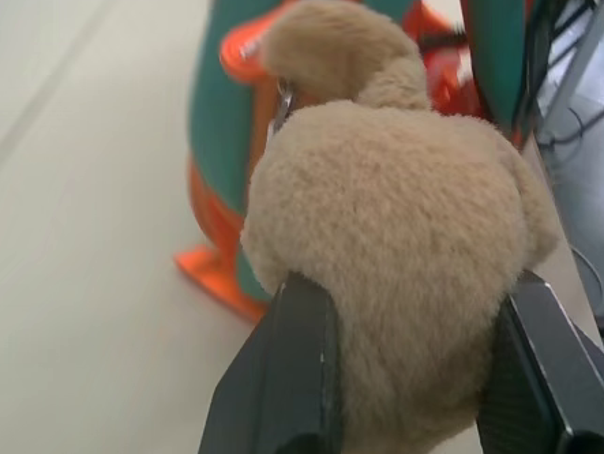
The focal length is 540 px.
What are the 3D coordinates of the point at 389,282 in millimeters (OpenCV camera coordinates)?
(12, 8, 73)

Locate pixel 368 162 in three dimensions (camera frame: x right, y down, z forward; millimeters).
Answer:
(10, -10, 81)

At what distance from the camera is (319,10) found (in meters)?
0.105

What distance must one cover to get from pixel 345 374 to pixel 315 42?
0.215 ft

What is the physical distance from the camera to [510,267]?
7.5 cm

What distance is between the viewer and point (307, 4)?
4.19 inches

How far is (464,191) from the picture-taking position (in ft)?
0.252

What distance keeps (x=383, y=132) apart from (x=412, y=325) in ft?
0.101

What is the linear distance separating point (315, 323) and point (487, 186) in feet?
0.109

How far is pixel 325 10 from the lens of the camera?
0.105 m

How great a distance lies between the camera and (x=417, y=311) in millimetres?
72

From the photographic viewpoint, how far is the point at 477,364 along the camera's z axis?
0.244 feet

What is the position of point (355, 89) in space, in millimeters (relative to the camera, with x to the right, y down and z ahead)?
(11, -28, 110)

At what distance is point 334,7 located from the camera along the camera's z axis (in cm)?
10.5

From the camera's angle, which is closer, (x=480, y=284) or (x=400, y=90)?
(x=480, y=284)

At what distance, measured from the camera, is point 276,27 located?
0.109 m

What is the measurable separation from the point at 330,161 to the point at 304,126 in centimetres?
1.1

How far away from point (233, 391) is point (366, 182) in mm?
35
